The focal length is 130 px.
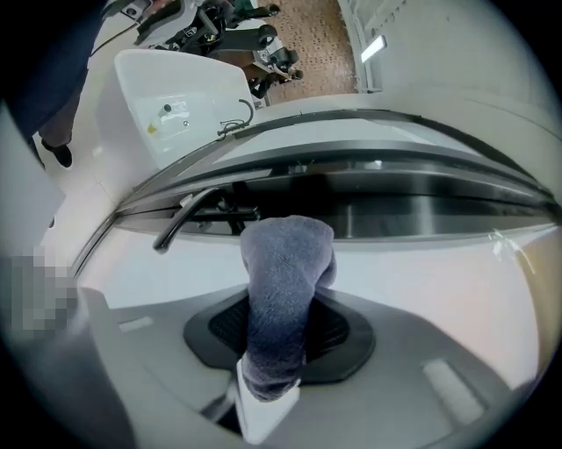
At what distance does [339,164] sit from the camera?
0.571 ft

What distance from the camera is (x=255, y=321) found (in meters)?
0.07

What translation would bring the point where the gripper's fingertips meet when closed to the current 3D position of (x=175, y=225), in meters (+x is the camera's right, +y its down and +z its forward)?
(-0.104, -0.047, 0.012)

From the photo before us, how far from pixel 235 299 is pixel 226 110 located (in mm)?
1857

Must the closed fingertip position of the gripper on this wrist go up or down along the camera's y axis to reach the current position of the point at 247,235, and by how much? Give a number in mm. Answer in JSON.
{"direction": "up", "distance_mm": 41}

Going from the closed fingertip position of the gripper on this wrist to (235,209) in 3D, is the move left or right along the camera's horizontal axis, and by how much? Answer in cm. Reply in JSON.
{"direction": "left", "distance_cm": 6.3}

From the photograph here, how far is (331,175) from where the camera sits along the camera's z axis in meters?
0.17

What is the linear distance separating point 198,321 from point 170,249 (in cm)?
22.2

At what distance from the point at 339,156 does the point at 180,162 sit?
1.28m

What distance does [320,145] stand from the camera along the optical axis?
21.2cm

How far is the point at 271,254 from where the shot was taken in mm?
85

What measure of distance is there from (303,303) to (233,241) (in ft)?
0.44

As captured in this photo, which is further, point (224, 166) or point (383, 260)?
point (224, 166)

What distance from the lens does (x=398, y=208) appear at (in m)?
0.13

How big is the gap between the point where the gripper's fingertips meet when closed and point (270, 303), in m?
0.03

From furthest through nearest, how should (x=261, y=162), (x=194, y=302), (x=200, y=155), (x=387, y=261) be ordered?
(x=200, y=155), (x=261, y=162), (x=387, y=261), (x=194, y=302)

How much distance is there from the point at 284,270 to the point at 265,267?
0.01 metres

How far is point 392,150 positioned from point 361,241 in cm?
16.0

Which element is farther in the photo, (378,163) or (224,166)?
(224,166)

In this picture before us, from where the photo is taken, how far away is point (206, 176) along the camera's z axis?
27.0 centimetres

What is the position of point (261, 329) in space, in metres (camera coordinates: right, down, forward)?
(-0.012, 0.067, 0.067)

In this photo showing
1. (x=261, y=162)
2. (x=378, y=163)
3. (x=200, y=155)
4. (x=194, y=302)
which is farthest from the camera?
(x=200, y=155)

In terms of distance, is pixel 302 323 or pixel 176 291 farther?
pixel 176 291

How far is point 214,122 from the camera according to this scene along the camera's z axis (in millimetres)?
1186

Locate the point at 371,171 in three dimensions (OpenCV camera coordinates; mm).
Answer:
(119, -64, 149)

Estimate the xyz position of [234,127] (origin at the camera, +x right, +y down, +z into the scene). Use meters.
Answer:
(-0.382, -0.774, 0.940)

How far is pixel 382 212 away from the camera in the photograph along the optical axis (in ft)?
0.43
